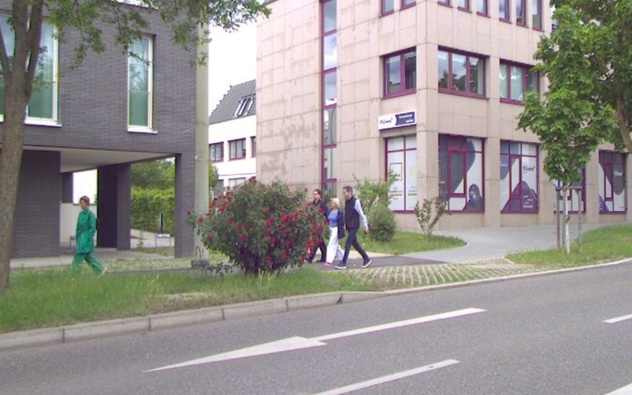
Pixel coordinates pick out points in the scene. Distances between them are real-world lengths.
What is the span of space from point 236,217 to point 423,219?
1242cm

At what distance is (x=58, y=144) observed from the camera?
57.5 feet

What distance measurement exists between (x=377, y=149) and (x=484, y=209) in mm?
4982

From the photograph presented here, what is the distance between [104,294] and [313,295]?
274 centimetres

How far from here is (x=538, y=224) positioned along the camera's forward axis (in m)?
28.2

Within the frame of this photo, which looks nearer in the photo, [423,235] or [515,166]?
[423,235]

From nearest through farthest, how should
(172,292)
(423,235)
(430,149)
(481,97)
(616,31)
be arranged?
1. (172,292)
2. (616,31)
3. (423,235)
4. (430,149)
5. (481,97)

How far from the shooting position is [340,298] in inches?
375

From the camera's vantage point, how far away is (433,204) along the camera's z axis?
26030 mm

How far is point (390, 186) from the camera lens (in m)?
28.2

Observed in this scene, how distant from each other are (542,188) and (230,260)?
2267 cm

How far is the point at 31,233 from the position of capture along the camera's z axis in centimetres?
1838

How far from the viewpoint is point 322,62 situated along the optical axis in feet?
103

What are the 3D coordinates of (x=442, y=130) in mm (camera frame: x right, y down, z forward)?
(4912, -2526, 26806)

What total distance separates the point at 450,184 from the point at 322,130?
6.99 m

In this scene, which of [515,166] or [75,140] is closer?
[75,140]

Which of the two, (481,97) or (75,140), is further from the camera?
(481,97)

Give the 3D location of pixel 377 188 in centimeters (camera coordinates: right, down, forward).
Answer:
(207, -28, 2346)

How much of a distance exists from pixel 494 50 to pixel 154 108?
1543 cm

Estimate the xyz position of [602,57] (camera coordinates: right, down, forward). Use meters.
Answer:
(8.57, -4.03, 20.79)

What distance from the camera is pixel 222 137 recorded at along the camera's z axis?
60558 mm

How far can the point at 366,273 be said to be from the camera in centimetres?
1261

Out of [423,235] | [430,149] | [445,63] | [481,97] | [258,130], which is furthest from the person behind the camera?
[258,130]
